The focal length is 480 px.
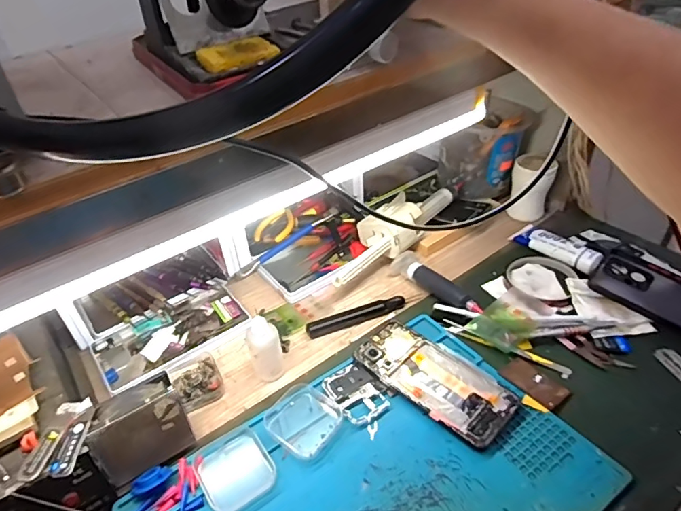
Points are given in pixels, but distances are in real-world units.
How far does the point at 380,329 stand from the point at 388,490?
18.0cm

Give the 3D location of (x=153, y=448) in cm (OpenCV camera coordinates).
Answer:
(-16.8, 17.4, 41.3)

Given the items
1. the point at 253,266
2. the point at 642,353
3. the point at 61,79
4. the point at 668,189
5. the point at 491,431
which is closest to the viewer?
the point at 668,189

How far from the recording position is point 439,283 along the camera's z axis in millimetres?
598

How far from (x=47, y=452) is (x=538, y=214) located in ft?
2.204

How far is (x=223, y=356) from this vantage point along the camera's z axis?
1.792 ft

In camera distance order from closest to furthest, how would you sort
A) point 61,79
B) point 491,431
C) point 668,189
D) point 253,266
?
1. point 668,189
2. point 61,79
3. point 491,431
4. point 253,266

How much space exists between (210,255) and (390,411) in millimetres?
337

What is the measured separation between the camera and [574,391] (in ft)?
1.570

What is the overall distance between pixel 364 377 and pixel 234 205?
24.3 centimetres

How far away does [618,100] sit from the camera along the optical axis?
0.275m

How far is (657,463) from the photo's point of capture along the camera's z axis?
422mm

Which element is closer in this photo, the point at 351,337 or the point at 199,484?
the point at 199,484

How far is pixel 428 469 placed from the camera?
424 mm

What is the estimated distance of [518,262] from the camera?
63.7 cm

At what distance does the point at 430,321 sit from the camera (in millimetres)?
559

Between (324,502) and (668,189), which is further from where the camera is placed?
(324,502)

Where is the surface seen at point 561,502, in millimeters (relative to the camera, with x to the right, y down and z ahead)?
(180, 203, 398)

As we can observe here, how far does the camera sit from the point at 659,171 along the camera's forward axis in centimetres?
27.2

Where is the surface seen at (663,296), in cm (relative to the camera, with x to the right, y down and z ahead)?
(36.2, 4.8, 56.4)

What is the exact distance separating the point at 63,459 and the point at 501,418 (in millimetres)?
375

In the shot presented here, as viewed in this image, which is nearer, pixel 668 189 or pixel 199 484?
pixel 668 189

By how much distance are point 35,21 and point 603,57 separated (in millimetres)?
1188
